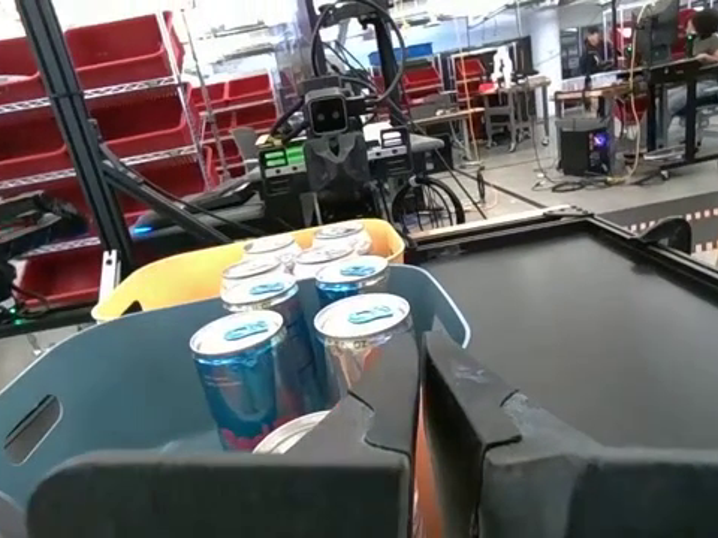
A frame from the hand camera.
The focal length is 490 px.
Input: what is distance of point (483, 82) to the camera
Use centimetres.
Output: 539.5 cm
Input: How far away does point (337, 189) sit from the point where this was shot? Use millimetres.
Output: 562 mm
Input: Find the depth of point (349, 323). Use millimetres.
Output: 262 mm
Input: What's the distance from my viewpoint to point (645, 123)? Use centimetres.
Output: 440.6 cm
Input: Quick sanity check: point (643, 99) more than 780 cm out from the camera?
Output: no
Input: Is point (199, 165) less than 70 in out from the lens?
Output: no
